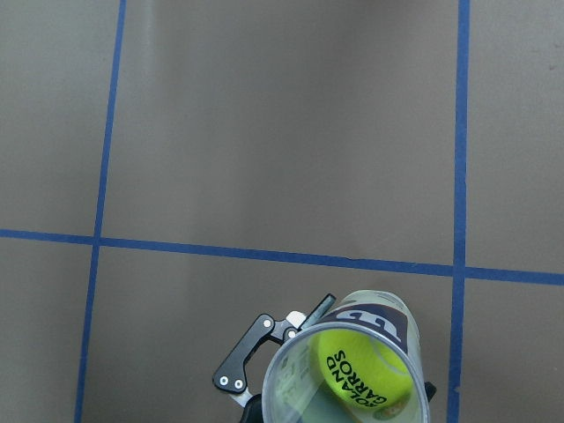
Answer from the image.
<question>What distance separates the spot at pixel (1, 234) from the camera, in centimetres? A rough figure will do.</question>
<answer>53 cm</answer>
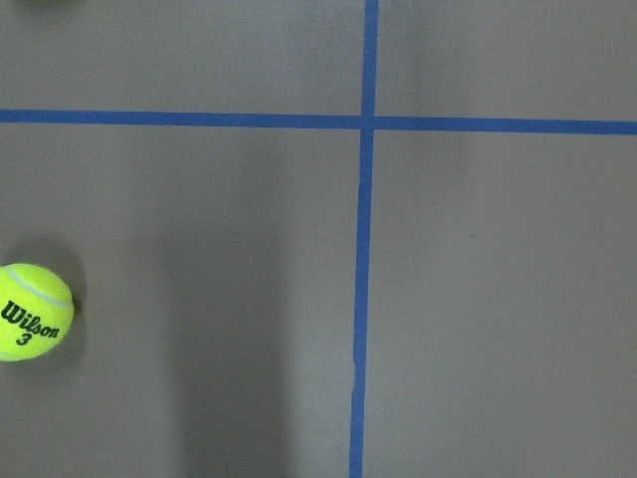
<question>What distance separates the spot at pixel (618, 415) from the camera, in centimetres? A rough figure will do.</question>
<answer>35 cm</answer>
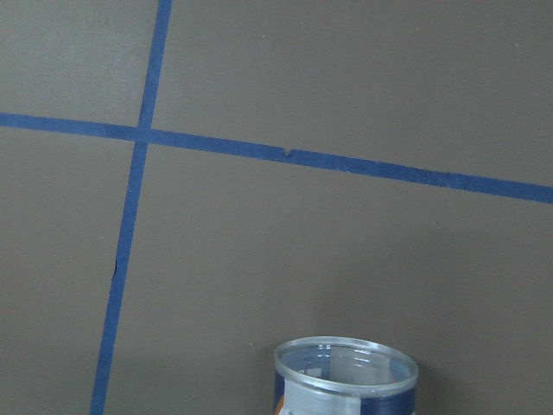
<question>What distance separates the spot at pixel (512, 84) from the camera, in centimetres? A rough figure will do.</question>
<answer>25 cm</answer>
